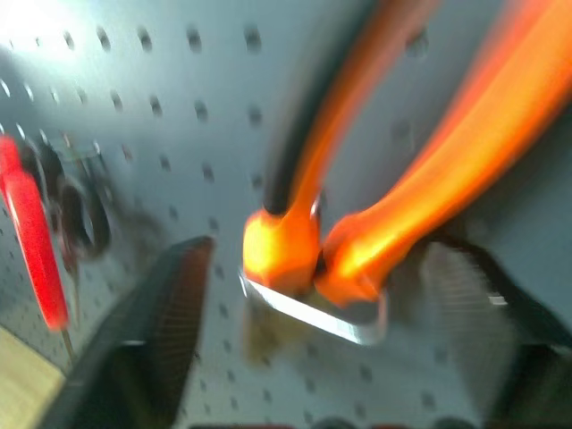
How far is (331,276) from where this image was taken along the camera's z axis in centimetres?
10.5

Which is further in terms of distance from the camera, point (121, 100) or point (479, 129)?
point (121, 100)

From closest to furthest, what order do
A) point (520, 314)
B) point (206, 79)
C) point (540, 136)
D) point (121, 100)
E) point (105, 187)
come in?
point (520, 314)
point (540, 136)
point (206, 79)
point (121, 100)
point (105, 187)

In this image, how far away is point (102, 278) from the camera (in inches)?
9.03

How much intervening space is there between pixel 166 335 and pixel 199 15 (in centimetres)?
10.4

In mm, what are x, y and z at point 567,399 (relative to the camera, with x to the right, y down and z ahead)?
(50, 32, 60)

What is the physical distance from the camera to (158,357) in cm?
6.5

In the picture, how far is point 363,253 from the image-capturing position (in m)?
0.10

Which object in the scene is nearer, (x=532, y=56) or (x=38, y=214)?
(x=532, y=56)

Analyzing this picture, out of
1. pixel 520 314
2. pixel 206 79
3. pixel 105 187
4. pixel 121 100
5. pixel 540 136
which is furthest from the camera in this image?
pixel 105 187

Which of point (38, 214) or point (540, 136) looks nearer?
point (540, 136)

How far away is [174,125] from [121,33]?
4.1 cm

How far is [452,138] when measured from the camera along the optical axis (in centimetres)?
9.2

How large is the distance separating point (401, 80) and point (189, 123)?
8.2 cm

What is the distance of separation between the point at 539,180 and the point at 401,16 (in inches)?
2.18

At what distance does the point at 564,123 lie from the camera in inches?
3.27

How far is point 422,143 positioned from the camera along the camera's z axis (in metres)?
0.10

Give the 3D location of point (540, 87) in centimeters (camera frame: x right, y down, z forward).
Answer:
(6.0, -2.9, 7.9)

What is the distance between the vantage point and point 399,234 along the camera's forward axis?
9.7 centimetres

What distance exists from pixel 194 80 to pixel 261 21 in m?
0.04

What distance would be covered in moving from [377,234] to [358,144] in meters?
0.03

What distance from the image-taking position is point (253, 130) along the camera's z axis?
0.410ft

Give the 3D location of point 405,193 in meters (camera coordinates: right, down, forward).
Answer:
(0.035, -0.006, 0.098)
